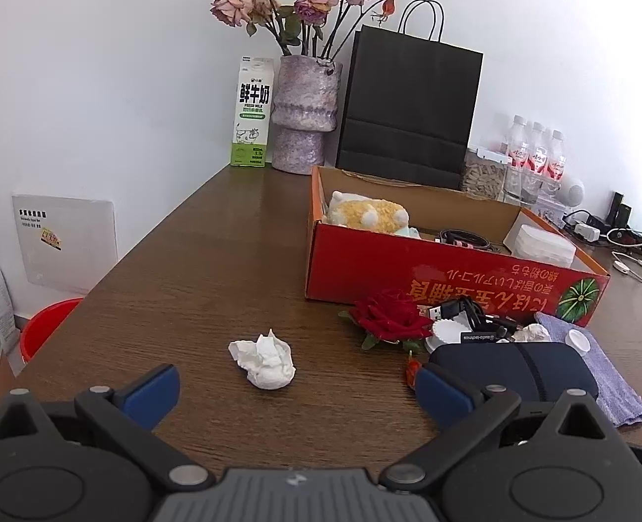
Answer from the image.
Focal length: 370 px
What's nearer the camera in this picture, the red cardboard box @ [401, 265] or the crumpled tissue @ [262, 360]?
It's the crumpled tissue.
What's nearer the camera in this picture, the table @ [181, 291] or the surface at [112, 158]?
It's the table @ [181, 291].
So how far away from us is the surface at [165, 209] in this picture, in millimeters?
Around 887 mm.
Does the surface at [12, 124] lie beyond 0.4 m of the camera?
yes
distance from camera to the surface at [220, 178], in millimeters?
It's 638 mm away.
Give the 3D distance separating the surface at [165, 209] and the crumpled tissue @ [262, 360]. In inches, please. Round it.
About 31 in.
